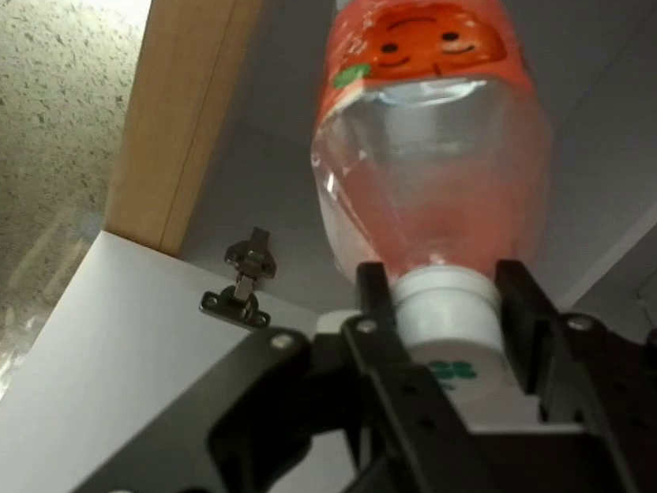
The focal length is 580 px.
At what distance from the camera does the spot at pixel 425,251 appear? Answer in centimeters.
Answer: 16.7 centimeters
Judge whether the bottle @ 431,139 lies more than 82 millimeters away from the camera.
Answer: yes
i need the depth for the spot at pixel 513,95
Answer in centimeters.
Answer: 17.4 centimeters
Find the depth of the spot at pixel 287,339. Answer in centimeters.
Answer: 11.9 centimeters
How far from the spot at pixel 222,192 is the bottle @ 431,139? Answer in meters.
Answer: 0.449 meters
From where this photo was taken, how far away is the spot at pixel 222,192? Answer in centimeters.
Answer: 59.8 centimeters
